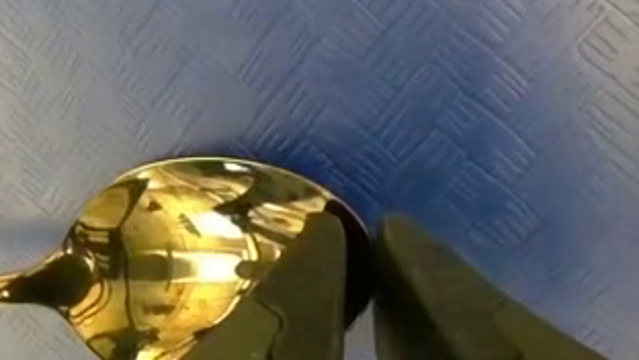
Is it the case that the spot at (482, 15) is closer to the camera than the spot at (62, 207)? yep
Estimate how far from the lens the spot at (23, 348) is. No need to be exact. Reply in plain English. The spot at (23, 348) lies at roughly 14 cm from the camera.
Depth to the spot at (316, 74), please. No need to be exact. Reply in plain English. Relative to the camera, the spot at (316, 74) sits at a depth of 12 cm.
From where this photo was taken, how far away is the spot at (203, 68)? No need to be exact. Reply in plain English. The depth at the spot at (203, 68) is 13 cm.
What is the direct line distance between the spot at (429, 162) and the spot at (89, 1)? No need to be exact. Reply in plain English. The Euclidean distance from the spot at (429, 162) to the spot at (89, 1) measures 7 cm.
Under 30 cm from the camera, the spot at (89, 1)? yep
